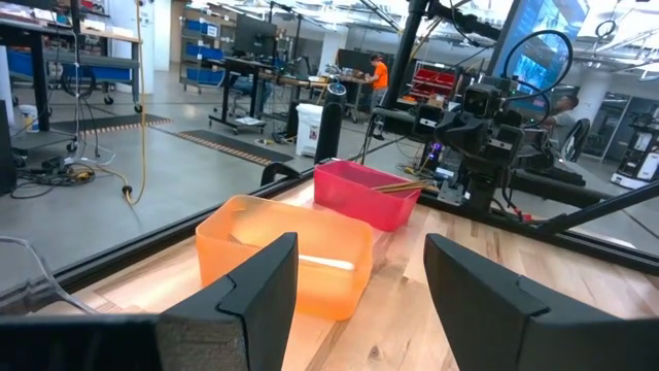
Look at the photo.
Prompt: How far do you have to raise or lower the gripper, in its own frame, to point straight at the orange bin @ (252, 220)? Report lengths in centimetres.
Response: It's 13.6cm down in the gripper's frame.

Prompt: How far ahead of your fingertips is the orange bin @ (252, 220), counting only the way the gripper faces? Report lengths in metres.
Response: 0.307m more.

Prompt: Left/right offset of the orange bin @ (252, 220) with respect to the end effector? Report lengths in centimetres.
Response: Roughly 11.7cm left.

